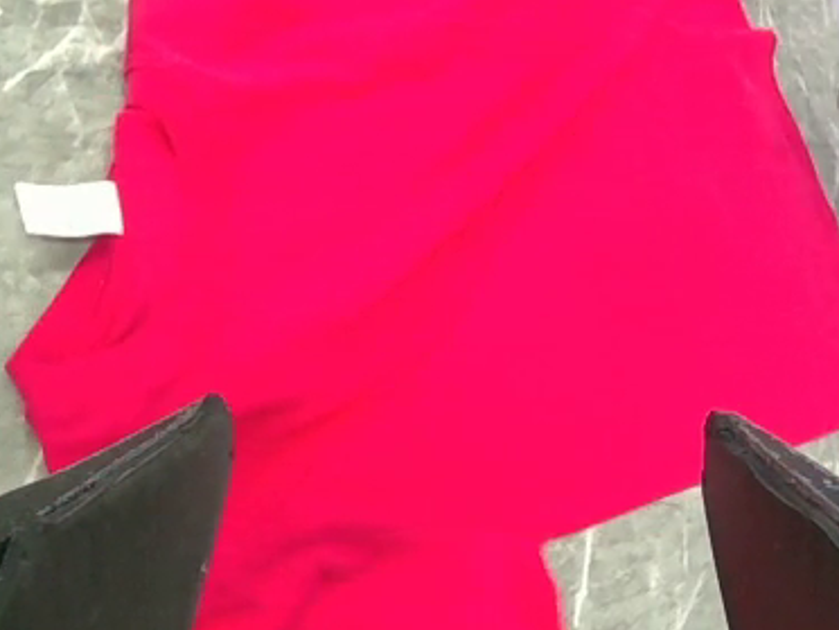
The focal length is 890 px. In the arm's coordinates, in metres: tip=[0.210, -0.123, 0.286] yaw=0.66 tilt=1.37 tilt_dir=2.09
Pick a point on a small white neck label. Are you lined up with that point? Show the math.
Small white neck label: pixel (75, 213)
Spot straight below the gripper: (100, 605)
Offset right in the image ≈ -0.045 m
Offset up in the image ≈ 0.168 m
Image right, in the arm's axes = (cos(yaw), sin(yaw)) = (cos(0.66), sin(0.66)) = (0.790, 0.613)
Image up, in the arm's axes = (-sin(yaw), cos(yaw)) = (-0.613, 0.790)
Move = offset right × image right + offset up × image up = -0.045 × (0.790, 0.613) + 0.168 × (-0.613, 0.790) = (-0.139, 0.105) m
New position = tip + move = (0.210, -0.123) + (-0.139, 0.105) = (0.071, -0.018) m
Length of the move = √((-0.139)² + 0.105²) = 0.174 m
Lined up (within 0.02 m)? 0.174 ≥ 0.02, so no
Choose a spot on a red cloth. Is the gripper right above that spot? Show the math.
Red cloth: pixel (481, 215)
Spot straight below the gripper: (100, 605)
Offset right in the image ≈ 0.172 m
Offset up in the image ≈ 0.244 m
Image right, in the arm's axes = (cos(yaw), sin(yaw)) = (cos(0.66), sin(0.66)) = (0.790, 0.613)
Image up, in the arm's axes = (-sin(yaw), cos(yaw)) = (-0.613, 0.790)
Move = offset right × image right + offset up × image up = 0.172 × (0.790, 0.613) + 0.244 × (-0.613, 0.790) = (-0.014, 0.298) m
New position = tip + move = (0.210, -0.123) + (-0.014, 0.298) = (0.196, 0.175) m
Length of the move = √((-0.014)² + 0.298²) = 0.298 m
Lined up (within 0.02 m)? 0.298 ≥ 0.02, so no
